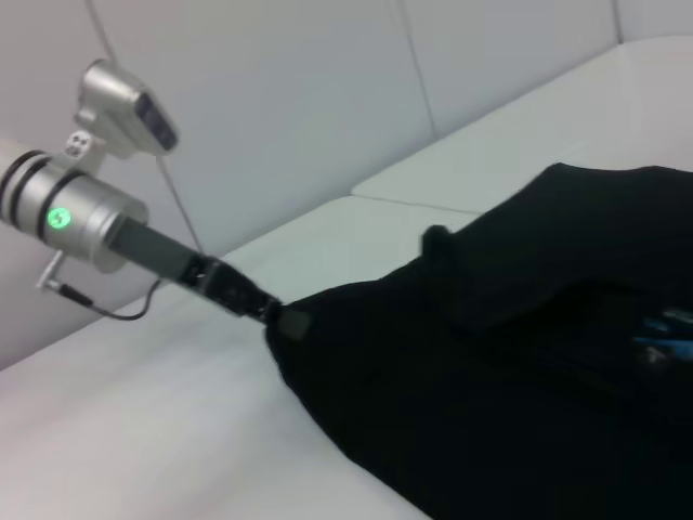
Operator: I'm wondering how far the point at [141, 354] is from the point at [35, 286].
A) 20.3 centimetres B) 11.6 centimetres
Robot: A
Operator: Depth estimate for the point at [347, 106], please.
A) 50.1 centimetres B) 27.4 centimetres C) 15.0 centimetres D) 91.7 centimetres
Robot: D
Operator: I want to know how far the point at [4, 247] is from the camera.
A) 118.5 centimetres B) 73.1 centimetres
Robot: B
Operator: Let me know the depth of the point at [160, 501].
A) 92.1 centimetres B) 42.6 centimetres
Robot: B
